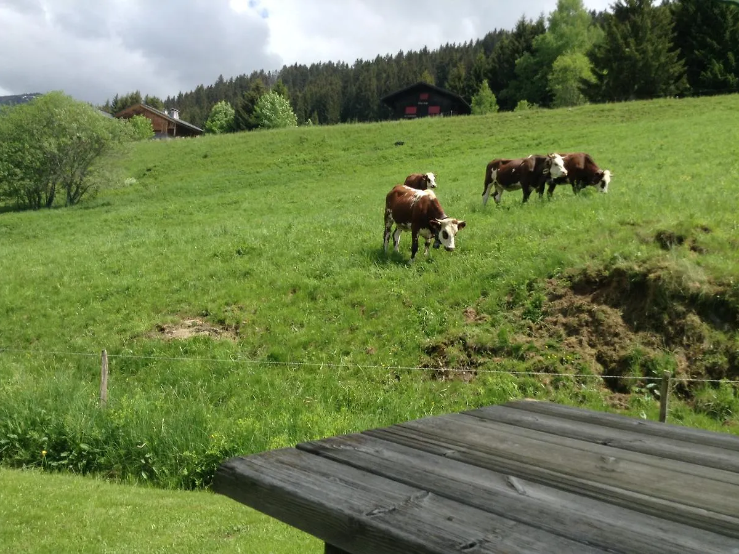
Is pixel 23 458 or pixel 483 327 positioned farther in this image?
pixel 483 327

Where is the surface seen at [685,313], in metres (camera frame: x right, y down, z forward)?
(4.66, 0.54, 9.59)

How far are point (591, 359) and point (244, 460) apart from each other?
8.43m

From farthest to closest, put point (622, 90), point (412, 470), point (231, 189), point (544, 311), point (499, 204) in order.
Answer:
point (622, 90) → point (231, 189) → point (499, 204) → point (544, 311) → point (412, 470)

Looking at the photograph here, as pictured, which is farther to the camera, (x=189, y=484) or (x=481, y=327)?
(x=481, y=327)

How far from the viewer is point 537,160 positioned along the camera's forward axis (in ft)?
59.6

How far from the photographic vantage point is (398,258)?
48.8 ft

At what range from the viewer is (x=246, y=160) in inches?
1701

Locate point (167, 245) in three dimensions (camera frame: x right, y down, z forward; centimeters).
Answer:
(-623, -96, 2004)

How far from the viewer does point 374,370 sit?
10.7 metres

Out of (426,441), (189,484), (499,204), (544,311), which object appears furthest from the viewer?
(499,204)

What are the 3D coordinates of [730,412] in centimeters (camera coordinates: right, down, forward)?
(457, 172, 821)

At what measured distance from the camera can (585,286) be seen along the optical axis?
1096 cm

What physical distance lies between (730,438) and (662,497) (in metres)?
1.29

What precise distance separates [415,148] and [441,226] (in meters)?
26.5

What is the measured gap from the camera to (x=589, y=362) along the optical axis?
379 inches

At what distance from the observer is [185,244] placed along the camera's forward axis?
1976 cm

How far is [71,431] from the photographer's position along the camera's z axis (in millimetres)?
8483

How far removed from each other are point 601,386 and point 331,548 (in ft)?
25.7

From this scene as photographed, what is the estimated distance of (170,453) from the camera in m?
7.87

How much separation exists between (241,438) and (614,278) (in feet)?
21.6

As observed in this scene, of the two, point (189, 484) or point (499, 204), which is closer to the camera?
point (189, 484)

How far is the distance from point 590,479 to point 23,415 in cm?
873
